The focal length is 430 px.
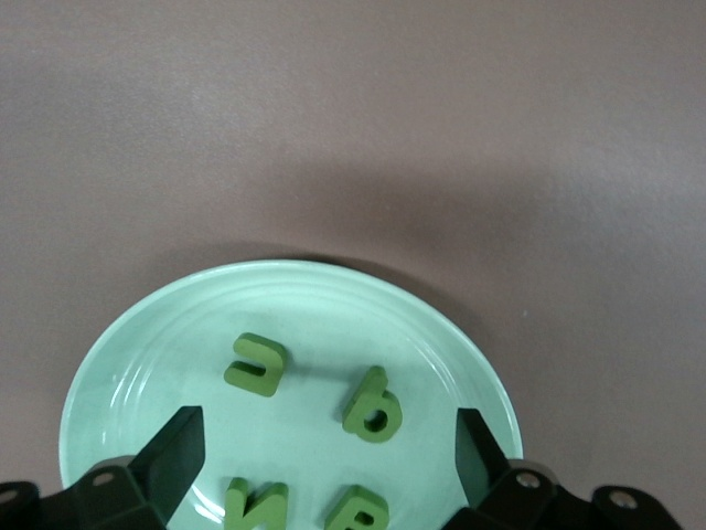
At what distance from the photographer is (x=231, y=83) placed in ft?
0.560

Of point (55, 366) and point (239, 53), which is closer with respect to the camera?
point (239, 53)

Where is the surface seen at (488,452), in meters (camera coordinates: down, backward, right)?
(0.051, -0.119, 0.037)

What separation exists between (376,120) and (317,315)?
3.37 inches

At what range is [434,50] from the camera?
0.167 m

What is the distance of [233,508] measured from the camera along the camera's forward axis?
0.683 ft

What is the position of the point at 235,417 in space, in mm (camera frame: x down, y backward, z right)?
(70, -203, -58)

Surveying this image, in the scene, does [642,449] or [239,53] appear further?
[642,449]

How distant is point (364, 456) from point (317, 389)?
0.140 feet

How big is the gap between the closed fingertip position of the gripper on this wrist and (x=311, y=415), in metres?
0.040

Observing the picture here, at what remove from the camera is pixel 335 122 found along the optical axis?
17.4 cm

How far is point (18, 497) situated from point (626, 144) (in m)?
0.228

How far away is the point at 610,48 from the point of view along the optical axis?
167 mm

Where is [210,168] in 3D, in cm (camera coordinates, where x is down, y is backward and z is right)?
(-4.2, -17.8, -6.1)

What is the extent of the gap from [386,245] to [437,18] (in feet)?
0.300

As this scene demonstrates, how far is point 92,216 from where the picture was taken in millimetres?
184

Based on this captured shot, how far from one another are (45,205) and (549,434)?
25.4cm

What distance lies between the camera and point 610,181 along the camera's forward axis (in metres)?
0.179

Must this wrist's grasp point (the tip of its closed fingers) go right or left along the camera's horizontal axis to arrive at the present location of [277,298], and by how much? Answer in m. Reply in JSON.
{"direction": "left", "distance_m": 0.024}

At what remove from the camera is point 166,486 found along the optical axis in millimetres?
122

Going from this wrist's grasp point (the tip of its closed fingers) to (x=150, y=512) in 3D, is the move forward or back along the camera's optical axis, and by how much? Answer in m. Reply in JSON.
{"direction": "back", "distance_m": 0.079}

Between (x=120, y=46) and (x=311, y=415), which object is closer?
(x=120, y=46)

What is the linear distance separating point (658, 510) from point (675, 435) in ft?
0.492

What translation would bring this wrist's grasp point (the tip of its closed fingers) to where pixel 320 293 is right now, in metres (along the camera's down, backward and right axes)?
(-0.052, -0.019, -0.005)

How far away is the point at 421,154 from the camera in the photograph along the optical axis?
0.177 meters
